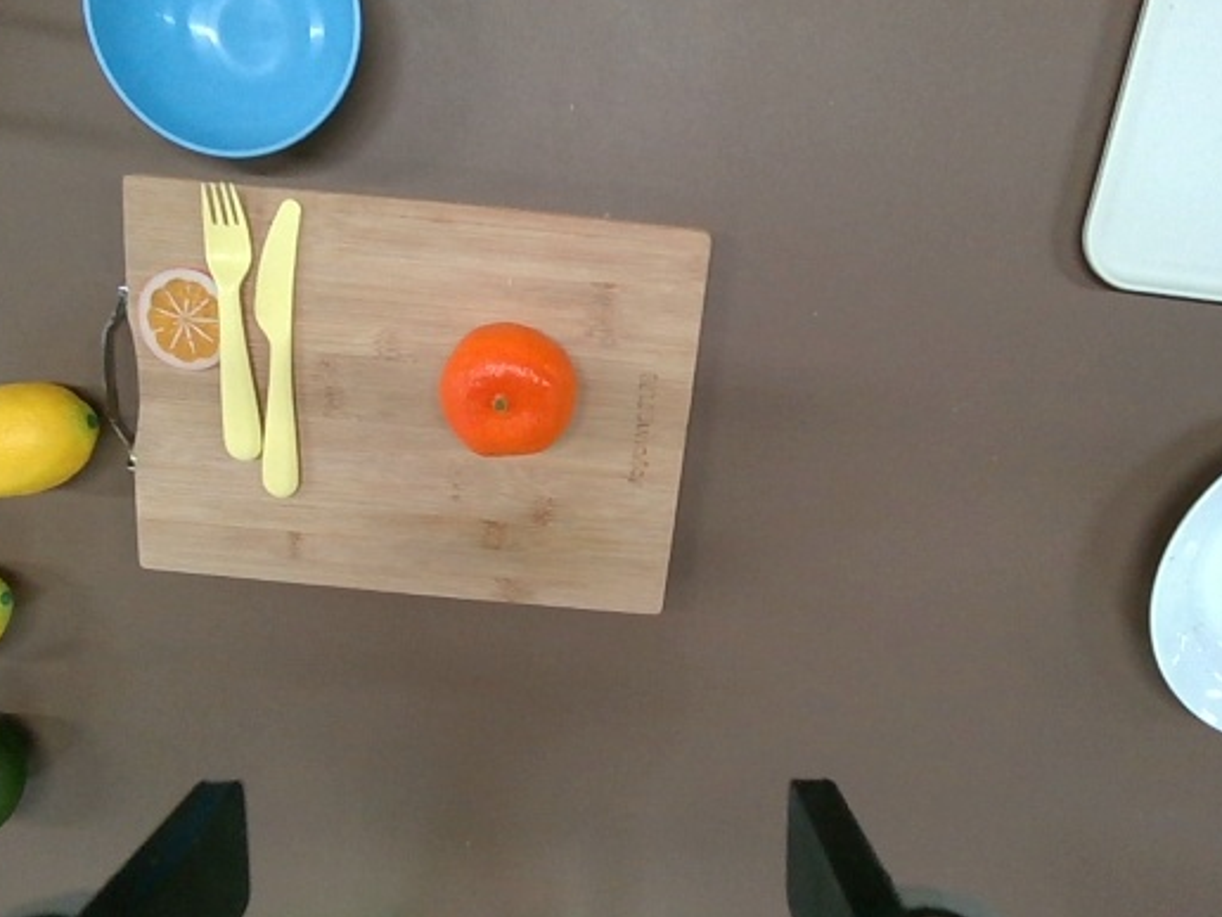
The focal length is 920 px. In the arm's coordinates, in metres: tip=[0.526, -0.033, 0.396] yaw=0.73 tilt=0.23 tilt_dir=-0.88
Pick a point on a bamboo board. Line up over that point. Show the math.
Bamboo board: pixel (399, 512)
Where the gripper would land: (564, 358)
Offset right in the picture ≈ -0.104 m
Offset up in the picture ≈ -0.101 m
Picture right, in the arm's axes = (cos(yaw), sin(yaw)) = (cos(0.73), sin(0.73)) = (0.745, 0.667)
Picture up, in the arm's axes = (-sin(yaw), cos(yaw)) = (-0.667, 0.745)
Move = offset right × picture right + offset up × picture up = -0.104 × (0.745, 0.667) + (-0.101) × (-0.667, 0.745) = (-0.010, -0.145) m
Goal = tip + move = (0.526, -0.033) + (-0.010, -0.145) = (0.516, -0.178) m
Length of the move = √((-0.010)² + (-0.145)²) = 0.145 m
Lined up already (within 0.02 m)? 0.145 ≥ 0.02, so no
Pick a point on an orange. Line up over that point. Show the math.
Orange: pixel (505, 382)
Where the gripper would land: (564, 358)
Offset right in the picture ≈ -0.029 m
Offset up in the picture ≈ -0.006 m
Picture right, in the arm's axes = (cos(yaw), sin(yaw)) = (cos(0.73), sin(0.73)) = (0.745, 0.667)
Picture up, in the arm's axes = (-sin(yaw), cos(yaw)) = (-0.667, 0.745)
Move = offset right × picture right + offset up × picture up = -0.029 × (0.745, 0.667) + (-0.006) × (-0.667, 0.745) = (-0.018, -0.024) m
Goal = tip + move = (0.526, -0.033) + (-0.018, -0.024) = (0.508, -0.057) m
Length of the move = √((-0.018)² + (-0.024)²) = 0.030 m
Lined up already (within 0.02 m)? 0.030 ≥ 0.02, so no
